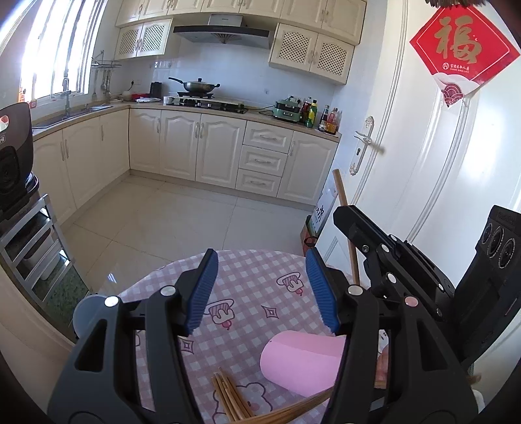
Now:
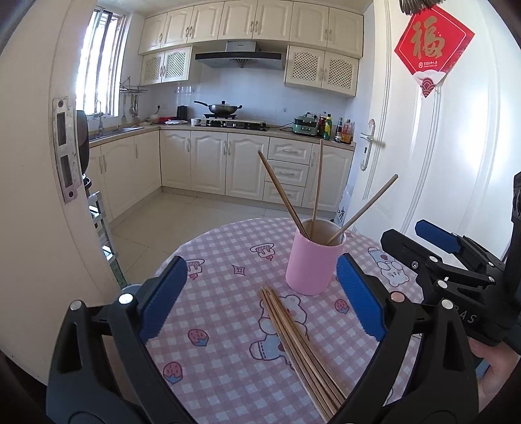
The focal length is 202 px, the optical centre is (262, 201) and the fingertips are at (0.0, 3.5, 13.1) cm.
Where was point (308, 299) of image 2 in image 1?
[276, 388]
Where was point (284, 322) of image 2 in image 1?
[241, 418]
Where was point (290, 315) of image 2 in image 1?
[251, 410]
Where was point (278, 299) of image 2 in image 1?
[236, 389]
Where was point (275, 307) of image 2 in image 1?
[230, 400]
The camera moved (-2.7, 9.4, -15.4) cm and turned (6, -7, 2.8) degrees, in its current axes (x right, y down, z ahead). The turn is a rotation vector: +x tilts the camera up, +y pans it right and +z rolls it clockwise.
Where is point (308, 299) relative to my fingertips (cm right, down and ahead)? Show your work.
In image 1: (276, 388)
Lens distortion: too large to triangulate
Depth ≈ 29.9 cm
Right of the camera ≈ 7.7 cm
Down from the camera ≈ 16.4 cm
From the fingertips = (right, down, depth) − fingertips = (7.7, 16.4, 29.9) − (0.0, 3.5, 13.1) = (7.7, 12.9, 16.8) cm
Between the fingers? no
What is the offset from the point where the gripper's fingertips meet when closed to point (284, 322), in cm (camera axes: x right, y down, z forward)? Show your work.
In image 1: (241, 418)
Lens distortion: too large to triangulate
Depth ≈ 24.8 cm
Right of the camera ≈ 3.2 cm
Down from the camera ≈ 17.3 cm
From the fingertips = (right, down, depth) − fingertips = (3.2, 17.3, 24.8) − (0.0, 3.5, 13.1) = (3.2, 13.8, 11.7) cm
Between the fingers? no
